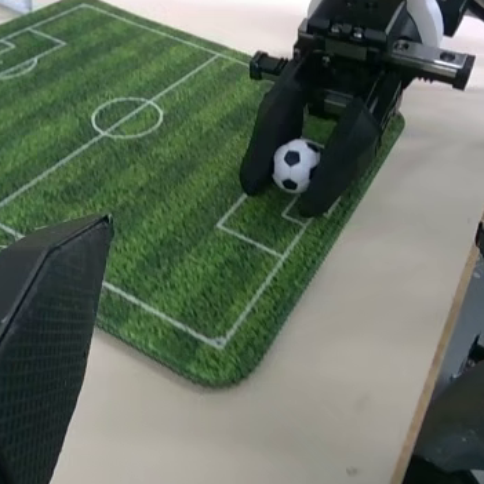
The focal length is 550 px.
Prompt: Teleop here, how wide is the soccer ball so I can set the jaws?
Response: around 1.7 cm

